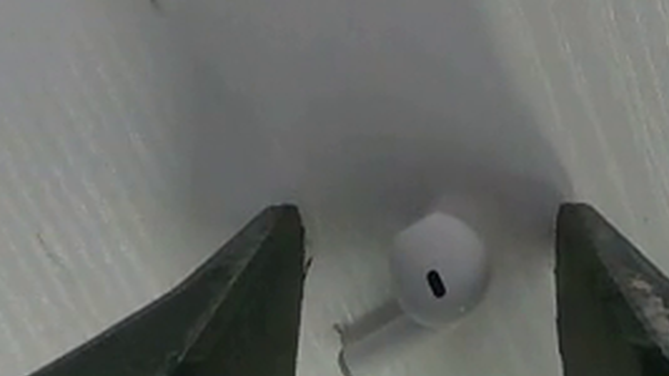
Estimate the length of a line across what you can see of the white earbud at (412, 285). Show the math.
Real size: about 2.8 cm
Edges: (341, 333), (483, 239)
Apparent size = sqrt((483 - 341)^2 + (333 - 239)^2) = 170 px
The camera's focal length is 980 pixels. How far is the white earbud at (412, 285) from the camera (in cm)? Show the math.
Depth = focal length * real size / apparent size = 980 * 2.8 / 170 = 16.1 cm
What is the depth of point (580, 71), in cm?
13.9
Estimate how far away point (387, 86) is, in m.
0.139
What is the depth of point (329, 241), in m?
0.149
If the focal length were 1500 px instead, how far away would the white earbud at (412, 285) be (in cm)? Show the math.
Depth = focal length * real size / apparent size = 1500 * 2.8 / 170 = 24.7 cm
